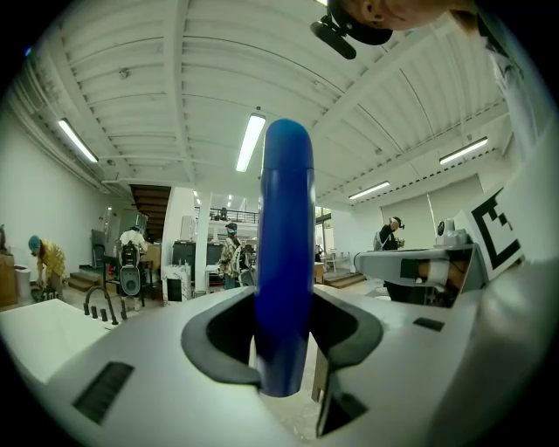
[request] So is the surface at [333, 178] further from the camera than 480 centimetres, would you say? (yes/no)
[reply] no
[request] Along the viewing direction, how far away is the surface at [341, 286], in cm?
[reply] 331.1 centimetres
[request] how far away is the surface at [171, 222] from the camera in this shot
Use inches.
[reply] 105.7 inches
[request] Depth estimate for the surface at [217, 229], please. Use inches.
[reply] 210.5 inches
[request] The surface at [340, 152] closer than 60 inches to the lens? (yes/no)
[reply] no
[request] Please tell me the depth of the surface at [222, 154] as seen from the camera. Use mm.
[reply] 2157 millimetres
